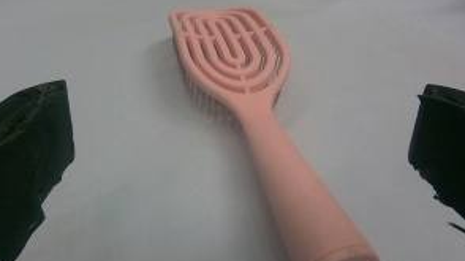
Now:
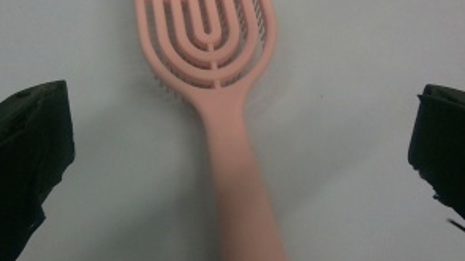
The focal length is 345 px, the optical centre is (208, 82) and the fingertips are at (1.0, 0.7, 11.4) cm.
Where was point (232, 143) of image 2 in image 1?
[268, 126]
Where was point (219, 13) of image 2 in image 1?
[242, 47]
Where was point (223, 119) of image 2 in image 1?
[257, 113]
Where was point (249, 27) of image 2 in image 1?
[267, 55]
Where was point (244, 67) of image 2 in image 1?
[267, 79]
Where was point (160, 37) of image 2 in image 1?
[199, 58]
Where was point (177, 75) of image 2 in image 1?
[215, 82]
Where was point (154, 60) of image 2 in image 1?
[195, 71]
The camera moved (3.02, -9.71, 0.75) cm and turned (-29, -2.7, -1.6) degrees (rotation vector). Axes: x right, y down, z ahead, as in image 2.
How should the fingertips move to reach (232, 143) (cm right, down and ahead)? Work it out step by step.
Same point in image 1: (268, 126)
Lens distortion: small
Without the rotation = (268, 126) rotated by (29, 2.7, 1.6) degrees = (291, -54)
Disparity in y = -54 - 143 = -197 px
Pixels from centre = -54 - 82 = -136 px
Depth = (focal length * move down - pixels from centre * move ahead) / disparity = (345 * (-9.71) - (-136) * 0.75) / (-197) = (-3349.95 - (-102)) / (-197) = -3247.95 / (-197) = 16.5 cm
Right of the camera = (x - centre x) * depth / focal length = (232 - 208) * 16.5 / 345 = 1.1 cm
Down from the camera = (y - centre y) * depth / focal length = (143 - 82) * 16.5 / 345 = 2.9 cm
From the fingertips = (right, down, depth) - fingertips = (1.1, 2.9, 16.5) - (1.0, 0.7, 11.4) = (0.1, 2.2, 5.1) cm
Between the fingers? no
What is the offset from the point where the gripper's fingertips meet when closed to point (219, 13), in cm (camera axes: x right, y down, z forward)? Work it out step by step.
Same point in image 1: (242, 47)
Lens distortion: small
Without the rotation = (242, 47) rotated by (29, 2.7, 1.6) degrees = (272, -157)
Disparity in y = -157 - 13 = -170 px
Pixels from centre = -157 - 82 = -239 px
Depth = (focal length * move down - pixels from centre * move ahead) / disparity = (345 * (-9.71) - (-239) * 0.75) / (-170) = (-3349.95 - (-179.25)) / (-170) = -3170.7 / (-170) = 18.7 cm
Right of the camera = (x - centre x) * depth / focal length = (219 - 208) * 18.7 / 345 = 0.6 cm
Down from the camera = (y - centre y) * depth / focal length = (13 - 82) * 18.7 / 345 = -3.7 cm
From the fingertips = (right, down, depth) - fingertips = (0.6, -3.7, 18.7) - (1.0, 0.7, 11.4) = (-0.4, -4.4, 7.3) cm
Between the fingers? no
